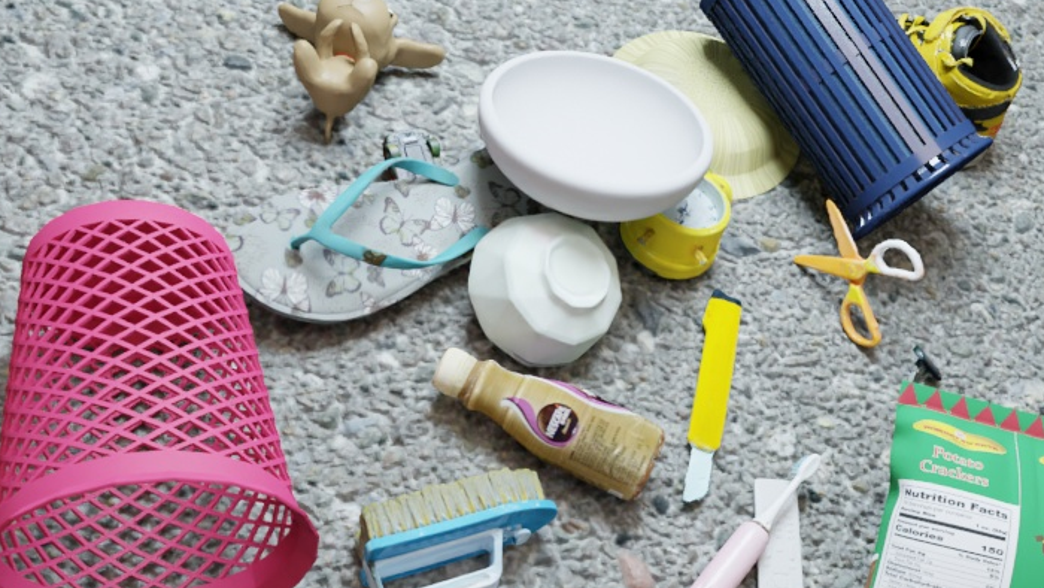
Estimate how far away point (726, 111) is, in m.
1.16
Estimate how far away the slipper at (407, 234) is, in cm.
99.0
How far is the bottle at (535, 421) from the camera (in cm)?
97.2
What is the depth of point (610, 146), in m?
1.00
